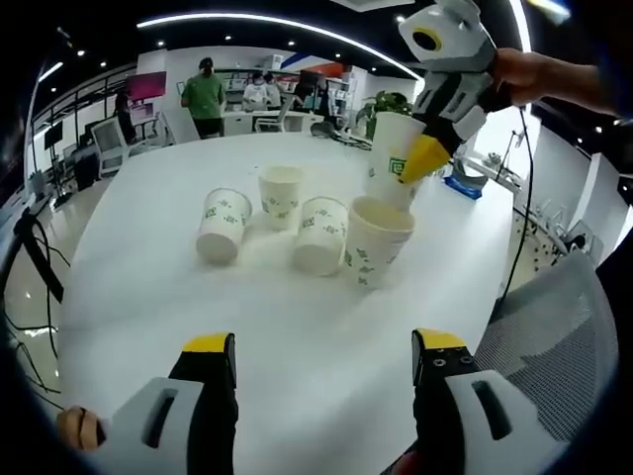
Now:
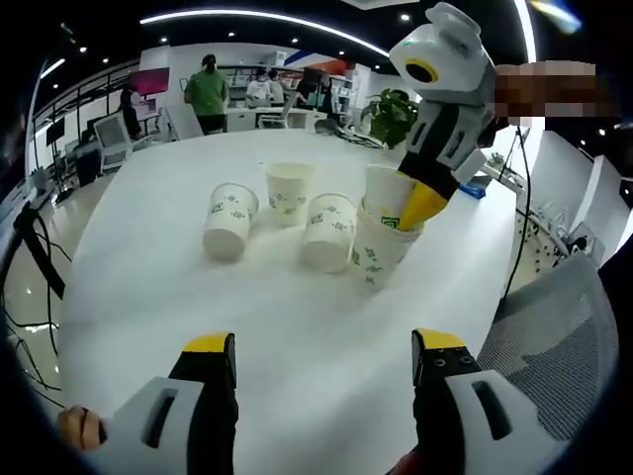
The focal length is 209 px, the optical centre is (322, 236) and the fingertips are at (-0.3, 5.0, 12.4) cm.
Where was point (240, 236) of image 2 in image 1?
[233, 240]
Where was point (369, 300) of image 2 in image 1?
[363, 301]
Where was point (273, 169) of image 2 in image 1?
[266, 173]
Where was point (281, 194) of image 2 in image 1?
[274, 198]
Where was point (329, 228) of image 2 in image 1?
[321, 231]
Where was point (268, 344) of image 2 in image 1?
[262, 345]
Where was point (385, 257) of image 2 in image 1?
[376, 258]
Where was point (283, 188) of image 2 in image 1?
[276, 192]
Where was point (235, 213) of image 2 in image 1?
[228, 217]
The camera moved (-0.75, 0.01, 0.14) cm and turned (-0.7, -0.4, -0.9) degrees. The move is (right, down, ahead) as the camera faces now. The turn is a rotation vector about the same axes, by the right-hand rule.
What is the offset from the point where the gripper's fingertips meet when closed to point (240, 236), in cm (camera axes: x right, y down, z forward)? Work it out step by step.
Match in image 1: (233, 240)
Lens distortion: small
Corrected for the turn = (233, 240) rotated by (0.7, 0.4, 0.9) degrees = (235, 236)
Disparity in x = 235 − 240 = -5 px, too small to triangulate
Depth ≈ 22.4 cm
Right of the camera ≈ -9.2 cm
Down from the camera ≈ -0.1 cm
Offset = (right, down, depth) − fingertips = (-9.2, -0.1, 22.4) − (-0.3, 5.0, 12.4) = (-8.9, -5.1, 10.0) cm
Would the fingertips close on that exact spot? no
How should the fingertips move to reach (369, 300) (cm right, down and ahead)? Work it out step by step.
Match in image 1: (363, 301)
Lens distortion: small
Corrected for the turn = (363, 301) rotated by (0.7, 0.4, 0.9) degrees = (363, 299)
Disparity in x = 363 − 369 = -6 px, too small to triangulate
Depth ≈ 22.8 cm
Right of the camera ≈ 5.4 cm
Down from the camera ≈ 7.3 cm
Offset = (right, down, depth) − fingertips = (5.4, 7.3, 22.8) − (-0.3, 5.0, 12.4) = (5.7, 2.3, 10.4) cm
Would the fingertips close on that exact spot? no
